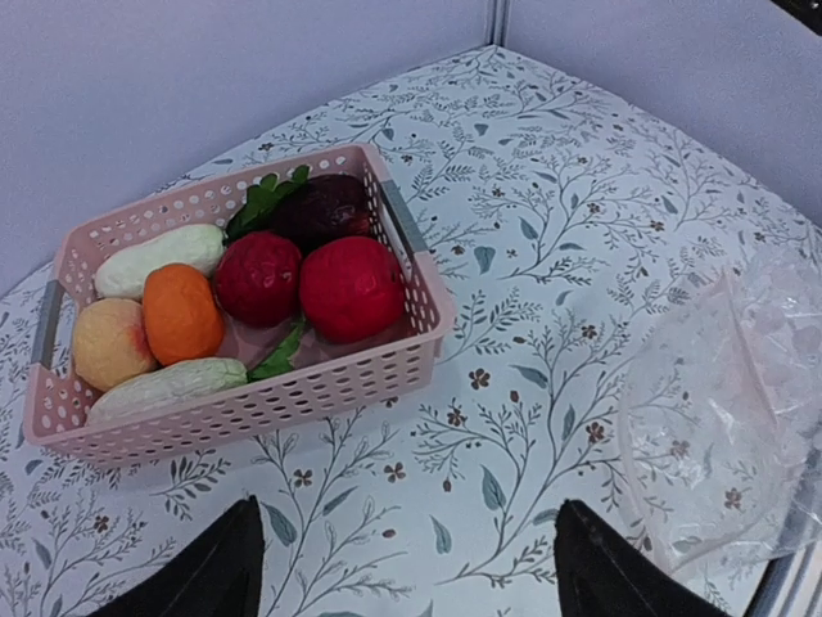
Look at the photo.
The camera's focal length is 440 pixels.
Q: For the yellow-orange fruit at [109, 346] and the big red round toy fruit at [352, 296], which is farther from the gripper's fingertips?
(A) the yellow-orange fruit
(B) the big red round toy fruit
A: A
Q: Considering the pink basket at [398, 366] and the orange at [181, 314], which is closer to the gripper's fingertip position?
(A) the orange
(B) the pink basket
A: B
